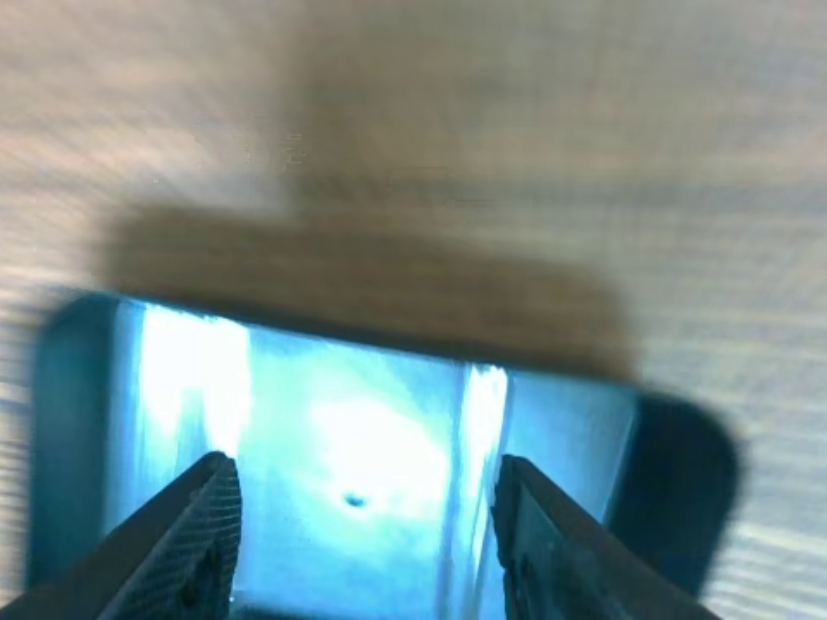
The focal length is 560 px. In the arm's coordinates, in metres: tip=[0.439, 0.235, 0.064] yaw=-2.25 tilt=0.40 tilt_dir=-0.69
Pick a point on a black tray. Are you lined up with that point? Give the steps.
Black tray: pixel (71, 429)
Where the gripper would land: (387, 357)
Error right in the picture: about -0.093 m
Error up in the picture: about -0.016 m
Picture right, in the arm's axes = (cos(yaw), sin(yaw)) = (cos(-2.25), sin(-2.25)) = (-0.628, -0.778)
Picture up, in the arm's axes = (-sin(yaw), cos(yaw)) = (0.778, -0.628)
Move = error right * picture right + error up * picture up = -0.093 * (-0.628, -0.778) + (-0.016) * (0.778, -0.628) = (0.046, 0.082) m
Target = tip + move = (0.439, 0.235) + (0.046, 0.082) = (0.485, 0.317) m
Length of the move = sqrt(0.046^2 + 0.082^2) = 0.094 m
Lined up (within 0.02 m)? 0.094 >= 0.02, so no
